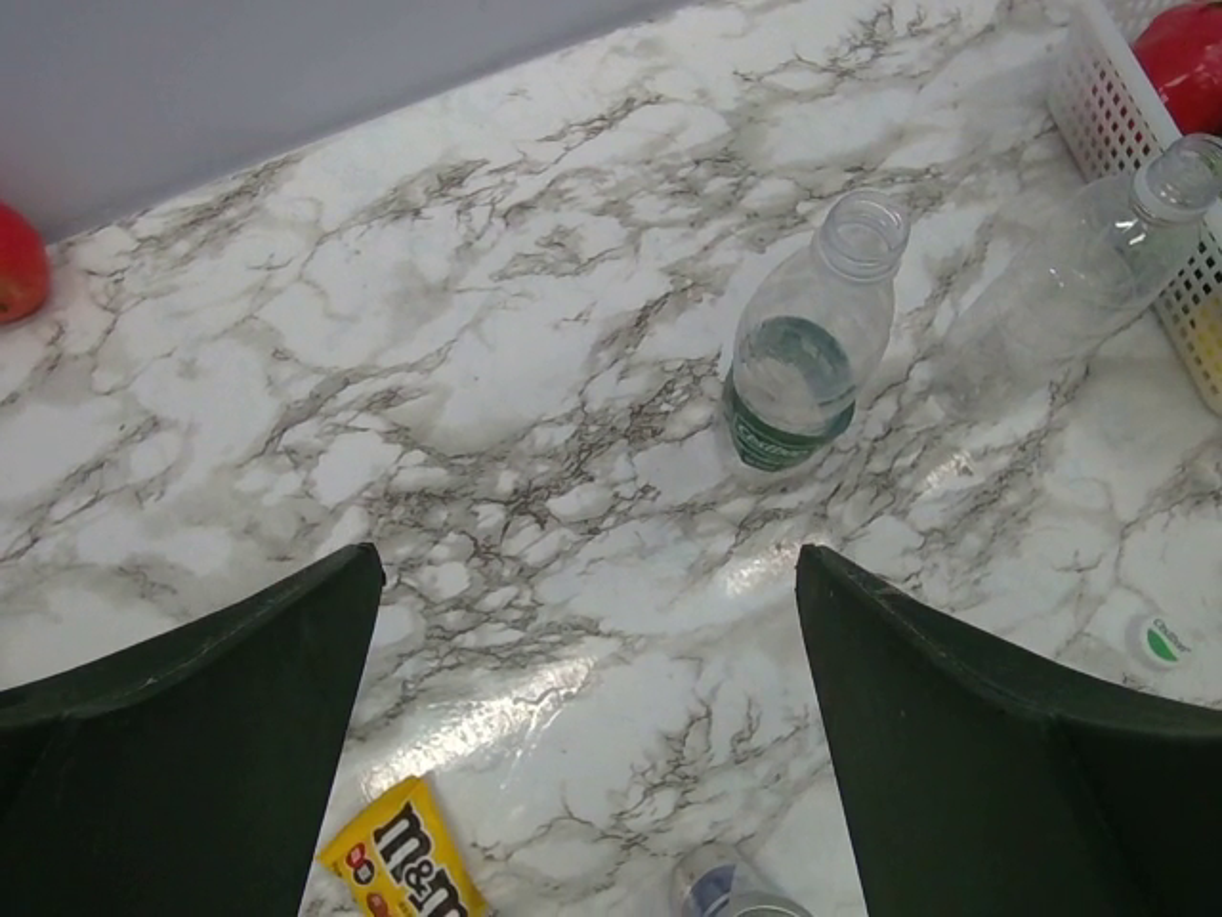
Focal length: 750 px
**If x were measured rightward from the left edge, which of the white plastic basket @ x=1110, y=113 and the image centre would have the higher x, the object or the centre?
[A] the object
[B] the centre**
[A]

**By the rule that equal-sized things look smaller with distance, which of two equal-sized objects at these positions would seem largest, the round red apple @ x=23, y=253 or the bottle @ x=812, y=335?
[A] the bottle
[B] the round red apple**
[A]

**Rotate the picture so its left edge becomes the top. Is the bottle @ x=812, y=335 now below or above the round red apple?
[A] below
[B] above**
[A]

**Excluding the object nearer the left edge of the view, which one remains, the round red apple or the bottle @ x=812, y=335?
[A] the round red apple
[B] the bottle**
[B]

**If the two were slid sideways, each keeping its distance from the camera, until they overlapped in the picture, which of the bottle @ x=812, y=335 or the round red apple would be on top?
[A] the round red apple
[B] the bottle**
[B]

